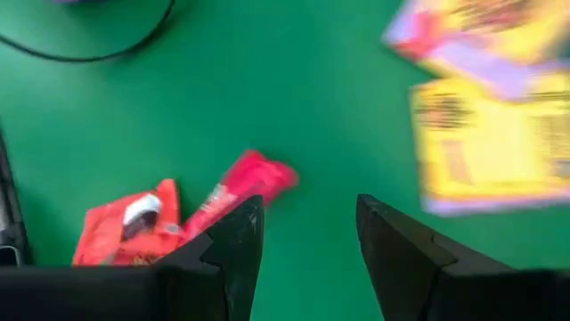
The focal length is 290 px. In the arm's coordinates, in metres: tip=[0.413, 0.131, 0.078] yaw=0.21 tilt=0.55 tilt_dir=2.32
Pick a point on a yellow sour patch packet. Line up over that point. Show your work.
Yellow sour patch packet: pixel (493, 144)
Spot straight below the gripper: (337, 200)
Offset right in the picture ≈ 0.087 m
Offset up in the picture ≈ 0.031 m
Picture right, in the arm's axes = (cos(yaw), sin(yaw)) = (cos(0.21), sin(0.21)) = (0.978, 0.208)
Picture up, in the arm's axes = (-sin(yaw), cos(yaw)) = (-0.208, 0.978)
Move = offset right × picture right + offset up × picture up = 0.087 × (0.978, 0.208) + 0.031 × (-0.208, 0.978) = (0.079, 0.048) m
Goal = tip + move = (0.413, 0.131) + (0.079, 0.048) = (0.492, 0.179) m
Distance to move = √(0.079² + 0.048²) = 0.092 m
Already lined up (within 0.02 m)? 0.092 ≥ 0.02, so no
